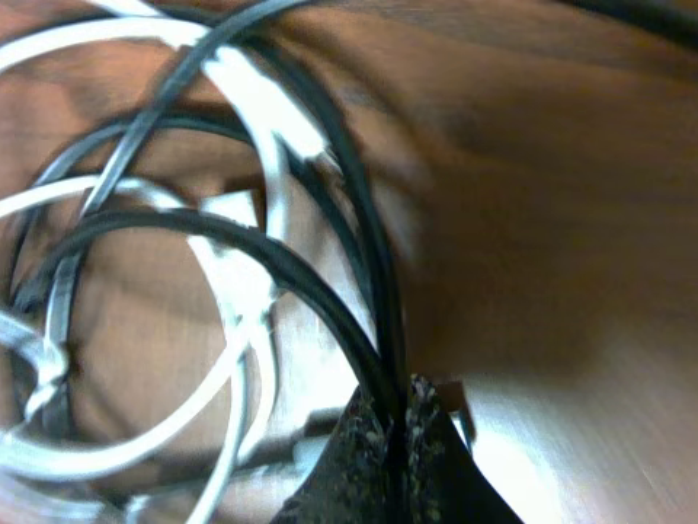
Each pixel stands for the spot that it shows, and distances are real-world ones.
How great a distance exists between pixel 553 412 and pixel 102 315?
0.367ft

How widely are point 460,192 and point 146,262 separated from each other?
0.255 ft

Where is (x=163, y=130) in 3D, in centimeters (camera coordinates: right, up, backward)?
(-4.2, 3.0, -11.1)

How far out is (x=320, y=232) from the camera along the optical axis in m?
0.104

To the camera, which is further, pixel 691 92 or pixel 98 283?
pixel 98 283

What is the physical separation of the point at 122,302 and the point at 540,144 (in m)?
0.105

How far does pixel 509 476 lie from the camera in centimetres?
10.0

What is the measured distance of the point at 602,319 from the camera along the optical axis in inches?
3.50

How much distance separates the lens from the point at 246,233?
10.5 cm

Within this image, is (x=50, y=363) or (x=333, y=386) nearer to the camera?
(x=333, y=386)

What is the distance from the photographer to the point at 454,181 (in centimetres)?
9.3

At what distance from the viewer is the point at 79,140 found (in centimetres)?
11.9

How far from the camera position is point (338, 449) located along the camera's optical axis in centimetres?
7.1

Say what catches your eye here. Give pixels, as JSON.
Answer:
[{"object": "white cable", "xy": [255, 108]}]

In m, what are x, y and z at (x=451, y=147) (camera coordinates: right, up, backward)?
(0.020, 0.023, -0.092)

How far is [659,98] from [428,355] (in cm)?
6.6

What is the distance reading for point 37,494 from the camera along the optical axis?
0.472 ft

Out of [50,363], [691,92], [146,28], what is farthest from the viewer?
[50,363]
